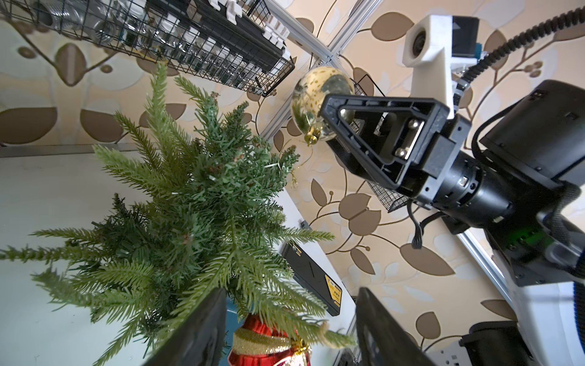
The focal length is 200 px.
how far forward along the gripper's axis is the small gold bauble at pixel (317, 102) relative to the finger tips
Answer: Depth-wise, along the approach, the small gold bauble at pixel (317, 102) lies in front of the fingers by 0.121 m.
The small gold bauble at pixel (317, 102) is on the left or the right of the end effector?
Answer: The side of the gripper that the small gold bauble at pixel (317, 102) is on is the right.
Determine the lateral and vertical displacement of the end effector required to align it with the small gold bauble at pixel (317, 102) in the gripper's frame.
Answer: In the gripper's frame, pointing the fingers straight at the small gold bauble at pixel (317, 102) calls for a shift of 0.021 m right and 0.067 m up.
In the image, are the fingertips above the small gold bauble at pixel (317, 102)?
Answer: No.
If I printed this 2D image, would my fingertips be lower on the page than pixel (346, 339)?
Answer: No.
